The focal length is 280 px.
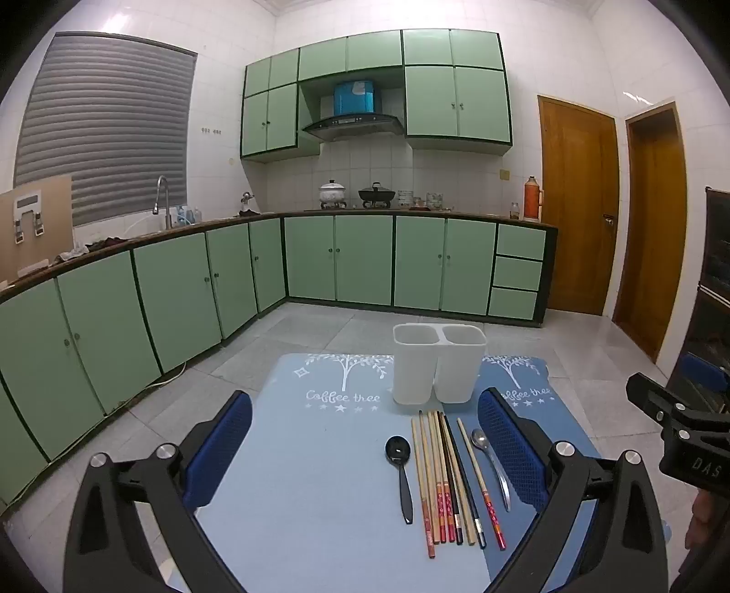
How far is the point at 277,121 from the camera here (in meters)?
1.957

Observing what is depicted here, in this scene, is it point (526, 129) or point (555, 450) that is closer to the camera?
point (555, 450)

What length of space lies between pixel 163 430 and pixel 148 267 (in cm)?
78.1

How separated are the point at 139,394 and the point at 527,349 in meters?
2.349

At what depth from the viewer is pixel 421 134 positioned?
171.4 cm

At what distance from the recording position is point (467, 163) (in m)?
2.068

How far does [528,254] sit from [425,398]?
171.9cm

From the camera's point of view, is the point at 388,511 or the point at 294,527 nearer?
the point at 294,527

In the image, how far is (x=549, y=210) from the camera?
6.513 feet

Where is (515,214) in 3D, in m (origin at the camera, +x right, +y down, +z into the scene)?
(1.083, -0.691, 1.725)

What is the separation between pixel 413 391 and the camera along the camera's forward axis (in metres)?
0.448

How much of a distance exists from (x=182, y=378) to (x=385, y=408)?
1369mm

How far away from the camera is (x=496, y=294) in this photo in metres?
1.887

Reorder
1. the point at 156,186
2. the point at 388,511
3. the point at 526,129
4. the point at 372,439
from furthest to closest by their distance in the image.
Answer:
the point at 526,129 > the point at 156,186 > the point at 372,439 > the point at 388,511

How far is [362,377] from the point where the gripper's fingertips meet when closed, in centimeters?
41.5

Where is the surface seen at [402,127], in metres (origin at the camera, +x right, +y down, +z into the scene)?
(0.310, -1.516, 1.941)

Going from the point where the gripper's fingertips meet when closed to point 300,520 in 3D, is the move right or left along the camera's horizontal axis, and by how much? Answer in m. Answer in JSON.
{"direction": "left", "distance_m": 0.075}

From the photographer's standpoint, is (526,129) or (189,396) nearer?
(189,396)

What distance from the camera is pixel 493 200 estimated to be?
6.944 feet

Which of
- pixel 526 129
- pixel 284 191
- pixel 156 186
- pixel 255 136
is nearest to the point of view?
pixel 156 186

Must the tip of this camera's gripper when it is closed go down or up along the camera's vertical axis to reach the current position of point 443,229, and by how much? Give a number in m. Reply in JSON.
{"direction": "up", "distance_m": 0.600}

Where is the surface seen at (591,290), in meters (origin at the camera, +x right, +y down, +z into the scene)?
(2.229, -0.193, 2.077)

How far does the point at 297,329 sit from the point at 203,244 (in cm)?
86.9

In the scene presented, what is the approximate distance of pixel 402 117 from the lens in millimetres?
2070

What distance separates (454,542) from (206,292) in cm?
165.5

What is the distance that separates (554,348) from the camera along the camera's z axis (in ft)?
5.216

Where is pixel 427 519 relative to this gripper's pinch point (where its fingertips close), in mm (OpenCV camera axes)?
(73, 208, 122)
